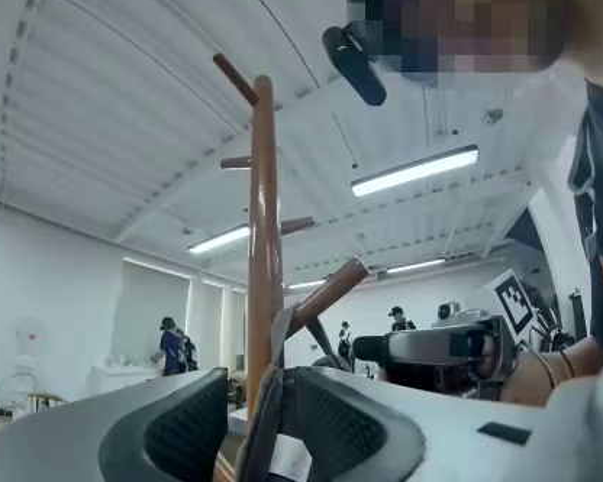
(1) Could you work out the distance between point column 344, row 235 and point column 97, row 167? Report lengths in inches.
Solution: 142 inches
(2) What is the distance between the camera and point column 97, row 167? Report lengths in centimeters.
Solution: That's 164 centimeters.
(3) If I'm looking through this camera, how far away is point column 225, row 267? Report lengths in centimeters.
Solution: Roughly 409 centimeters from the viewpoint.
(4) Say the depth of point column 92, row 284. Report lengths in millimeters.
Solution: It's about 2209 millimeters away.
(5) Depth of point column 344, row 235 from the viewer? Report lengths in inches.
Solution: I'd estimate 149 inches.
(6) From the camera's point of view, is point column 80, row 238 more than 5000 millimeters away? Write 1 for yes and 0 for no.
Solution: 0
